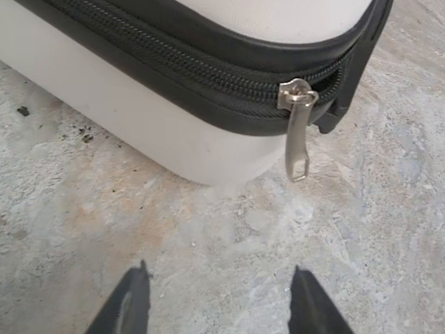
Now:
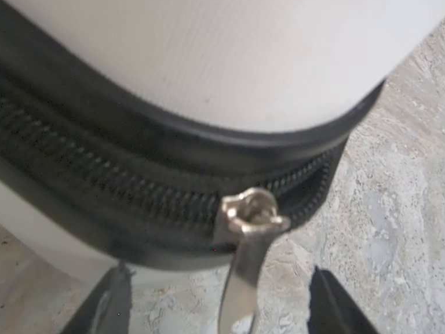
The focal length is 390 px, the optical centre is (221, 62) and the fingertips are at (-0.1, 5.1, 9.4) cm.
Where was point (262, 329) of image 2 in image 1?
[319, 220]
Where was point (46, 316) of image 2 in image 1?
[170, 213]
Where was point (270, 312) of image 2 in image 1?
[324, 209]
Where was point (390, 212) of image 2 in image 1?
[417, 138]
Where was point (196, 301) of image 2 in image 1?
[269, 203]
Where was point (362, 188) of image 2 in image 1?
[392, 122]
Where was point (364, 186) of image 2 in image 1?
[394, 120]
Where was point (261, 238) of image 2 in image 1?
[303, 103]
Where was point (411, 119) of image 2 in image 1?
[434, 66]
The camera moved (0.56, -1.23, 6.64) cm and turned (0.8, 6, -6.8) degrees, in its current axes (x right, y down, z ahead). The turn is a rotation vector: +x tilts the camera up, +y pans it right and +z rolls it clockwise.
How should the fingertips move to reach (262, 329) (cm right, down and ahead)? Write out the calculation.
Same point in image 1: (319, 220)
Lens distortion: small
Without the rotation = (319, 220) rotated by (-0.8, -6, 6.8) degrees = (258, 231)
Parallax in y = 231 − 329 = -98 px
Pixels from centre = 231 − 62 = 169 px
Depth = (focal length × move down − pixels from centre × move ahead) / parallax = (390 × (-1.23) − 169 × 6.64) / (-98) = (-479.7 − 1122.16) / (-98) = -1601.86 / (-98) = 16.3 cm
Right of the camera ≈ 1.8 cm
Down from the camera ≈ 10.4 cm
From the fingertips = (right, down, depth) − fingertips = (1.8, 10.4, 16.3) − (-0.1, 5.1, 9.4) = (1.9, 5.3, 6.9) cm
Would closing now pinch that exact spot? no
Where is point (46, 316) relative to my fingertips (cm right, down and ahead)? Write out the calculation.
Same point in image 1: (170, 213)
Lens distortion: small
Without the rotation = (170, 213) rotated by (-0.8, -6, 6.8) degrees = (109, 213)
Parallax in y = 213 − 316 = -103 px
Pixels from centre = 213 − 62 = 151 px
Depth = (focal length × move down − pixels from centre × move ahead) / parallax = (390 × (-1.23) − 151 × 6.64) / (-103) = (-479.7 − 1002.64) / (-103) = -1482.34 / (-103) = 14.4 cm
Right of the camera ≈ -6.4 cm
Down from the camera ≈ 8.7 cm
From the fingertips = (right, down, depth) − fingertips = (-6.4, 8.7, 14.4) − (-0.1, 5.1, 9.4) = (-6.3, 3.6, 5.0) cm
Would closing now pinch that exact spot? no
